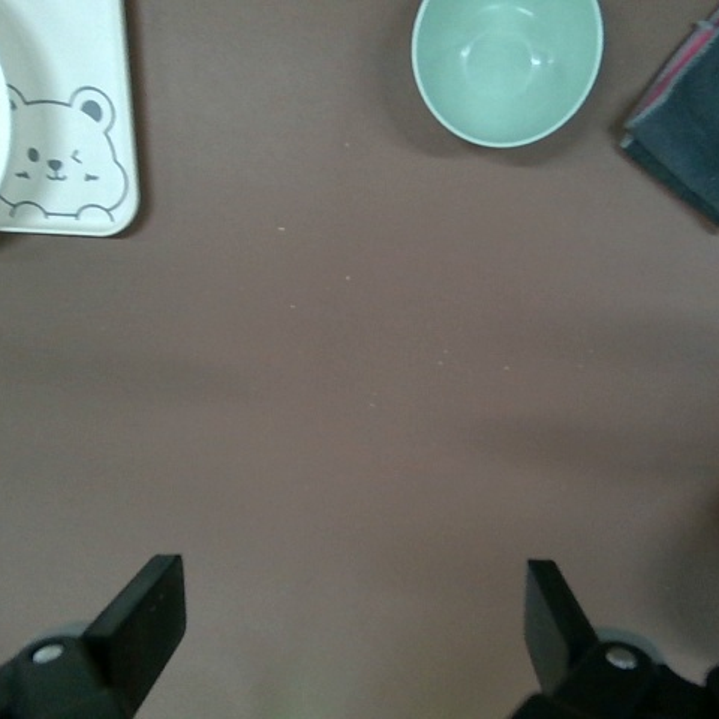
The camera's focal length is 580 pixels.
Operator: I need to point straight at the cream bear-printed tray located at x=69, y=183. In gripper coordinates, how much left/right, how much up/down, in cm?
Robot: 25.2 to the left / 16.8 up
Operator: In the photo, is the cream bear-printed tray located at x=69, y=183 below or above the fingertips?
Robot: above
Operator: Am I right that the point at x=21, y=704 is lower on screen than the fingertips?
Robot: yes
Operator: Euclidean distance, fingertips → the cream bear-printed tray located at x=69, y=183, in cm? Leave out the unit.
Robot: 44.4
